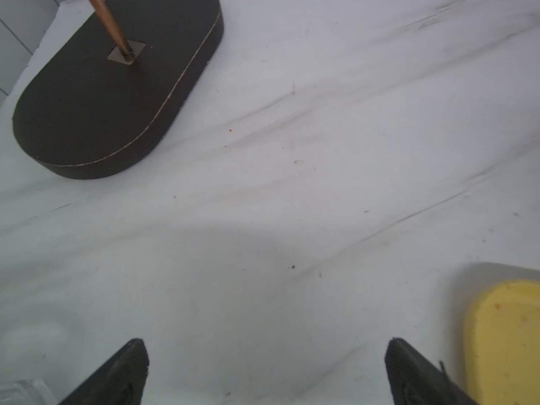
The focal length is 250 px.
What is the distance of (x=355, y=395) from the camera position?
0.420 feet

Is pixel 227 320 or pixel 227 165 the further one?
pixel 227 165

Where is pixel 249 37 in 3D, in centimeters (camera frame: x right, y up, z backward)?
(-2.0, 14.6, -23.7)

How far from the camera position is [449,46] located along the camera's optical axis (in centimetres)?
22.8

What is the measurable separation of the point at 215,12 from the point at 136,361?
0.825 feet

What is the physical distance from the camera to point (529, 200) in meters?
0.170

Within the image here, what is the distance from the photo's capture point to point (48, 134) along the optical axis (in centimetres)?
17.2

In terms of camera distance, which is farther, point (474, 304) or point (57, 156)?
point (57, 156)

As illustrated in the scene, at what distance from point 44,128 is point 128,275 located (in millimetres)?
123

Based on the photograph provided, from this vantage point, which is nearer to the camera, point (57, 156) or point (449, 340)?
point (449, 340)

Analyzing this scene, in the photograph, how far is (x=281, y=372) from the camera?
13.2 cm

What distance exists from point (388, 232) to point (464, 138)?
0.316 ft

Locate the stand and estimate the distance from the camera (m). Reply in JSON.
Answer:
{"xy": [110, 92], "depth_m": 0.187}

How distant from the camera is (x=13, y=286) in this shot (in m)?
0.148

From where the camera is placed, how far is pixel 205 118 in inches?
7.86

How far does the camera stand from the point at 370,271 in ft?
0.500

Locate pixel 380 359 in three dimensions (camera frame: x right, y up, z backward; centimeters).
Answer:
(6.0, -8.1, -13.4)

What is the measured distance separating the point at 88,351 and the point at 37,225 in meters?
0.092
